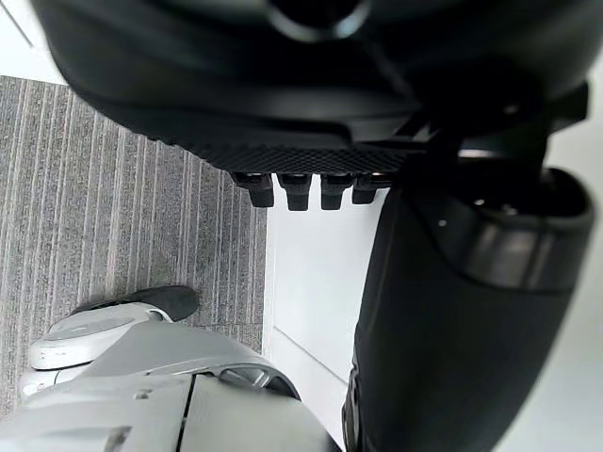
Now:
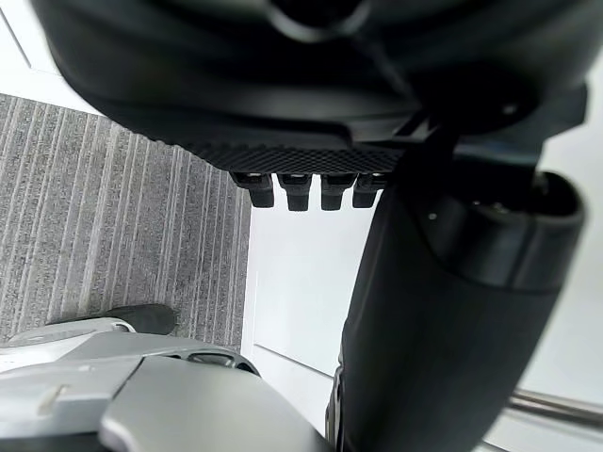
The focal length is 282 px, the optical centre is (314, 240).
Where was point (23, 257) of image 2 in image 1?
[48, 243]
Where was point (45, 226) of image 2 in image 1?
[66, 212]
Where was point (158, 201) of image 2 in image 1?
[174, 181]
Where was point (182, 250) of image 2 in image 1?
[200, 232]
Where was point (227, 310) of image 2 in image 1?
[247, 290]
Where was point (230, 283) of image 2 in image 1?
[249, 264]
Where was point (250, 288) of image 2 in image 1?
[269, 269]
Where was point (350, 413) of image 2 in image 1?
on the gripper
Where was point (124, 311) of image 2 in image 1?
[149, 293]
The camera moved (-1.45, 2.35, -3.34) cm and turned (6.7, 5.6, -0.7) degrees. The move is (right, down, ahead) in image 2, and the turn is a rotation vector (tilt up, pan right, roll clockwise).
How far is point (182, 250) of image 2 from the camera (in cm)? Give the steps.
Same point in image 1: (200, 232)
Lens distortion: small
Without the rotation = (200, 232) rotated by (-6.7, -5.6, 0.7) degrees = (166, 264)
Parallax in x = 166 − 182 = -16 px
Pixels from centre = 166 − 314 = -148 px
Depth = (focal length × move right − pixels from centre × move ahead) / parallax = (282 × (-1.45) − (-148) × (-3.34)) / (-16) = (-408.9 − 494.32) / (-16) = -903.22 / (-16) = 56.5 cm
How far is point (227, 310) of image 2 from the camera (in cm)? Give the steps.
Same point in image 1: (247, 290)
Lens distortion: small
Without the rotation = (247, 290) rotated by (-6.7, -5.6, 0.7) degrees = (214, 326)
Parallax in y = 326 − 310 = 16 px
Pixels from centre = 326 − 240 = 86 px
Depth = (focal length × move down − pixels from centre × move ahead) / parallax = (282 × 2.35 − 86 × (-3.34)) / 16 = (662.7 − (-287.24)) / 16 = 949.94 / 16 = 59.4 cm
